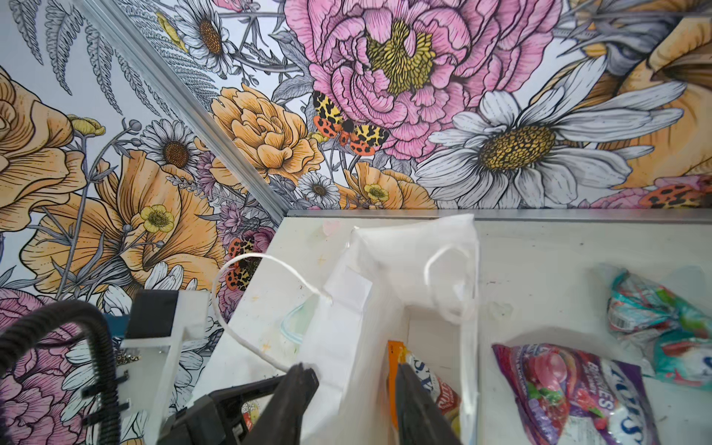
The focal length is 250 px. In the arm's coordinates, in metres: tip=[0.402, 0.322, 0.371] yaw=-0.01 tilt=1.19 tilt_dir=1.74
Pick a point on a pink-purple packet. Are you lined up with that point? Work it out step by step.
Pink-purple packet: at (570, 393)
Where the gripper would land if it went straight down: (448, 433)
Error right in the image: about 0.142 m
Error up in the image: about 0.025 m
Image right, in the arm's axes = (cos(yaw), sin(yaw)) = (cos(-0.01), sin(-0.01)) = (1.000, -0.010)
Image up, in the arm's axes = (-sin(yaw), cos(yaw)) = (0.010, 1.000)
Move = error right * image right + error up * image up = 0.142 * (1.000, -0.010) + 0.025 * (0.010, 1.000) = (0.142, 0.024) m
Target = tip + move = (0.402, 0.322) + (0.142, 0.024) = (0.544, 0.346) m
Distance to move = sqrt(0.142^2 + 0.024^2) = 0.144 m
Lined up (within 0.02 m)? 0.144 >= 0.02, so no
